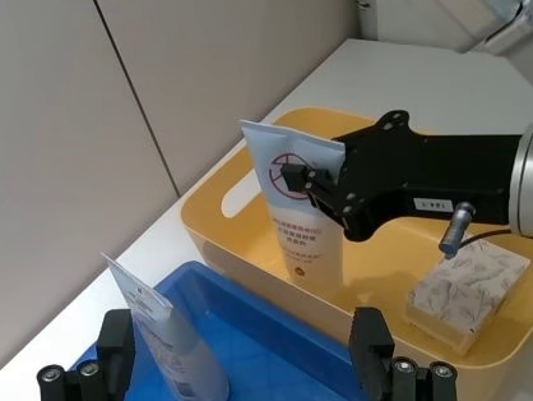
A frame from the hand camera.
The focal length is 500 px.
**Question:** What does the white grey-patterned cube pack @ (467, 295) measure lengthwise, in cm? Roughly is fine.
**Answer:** 10 cm

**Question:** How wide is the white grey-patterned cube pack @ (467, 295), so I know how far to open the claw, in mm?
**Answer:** 62 mm

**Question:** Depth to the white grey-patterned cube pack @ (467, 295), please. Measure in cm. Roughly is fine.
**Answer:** 42 cm

